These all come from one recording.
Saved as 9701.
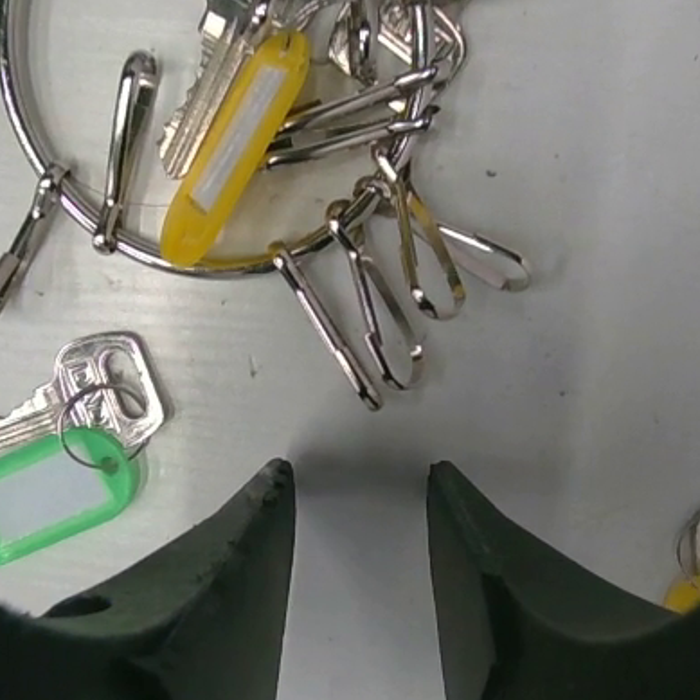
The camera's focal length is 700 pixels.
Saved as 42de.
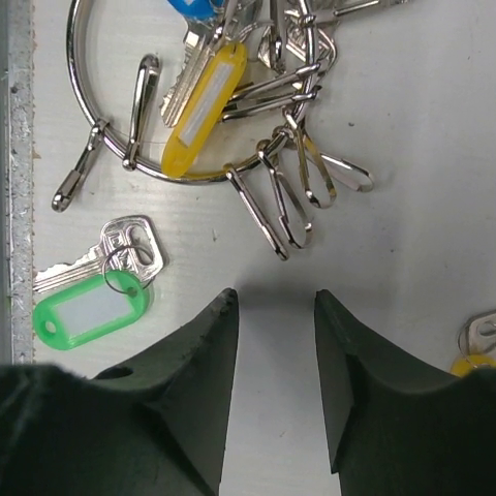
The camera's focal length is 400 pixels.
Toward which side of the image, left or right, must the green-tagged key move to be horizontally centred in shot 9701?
Right.
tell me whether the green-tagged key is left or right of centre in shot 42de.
Left.
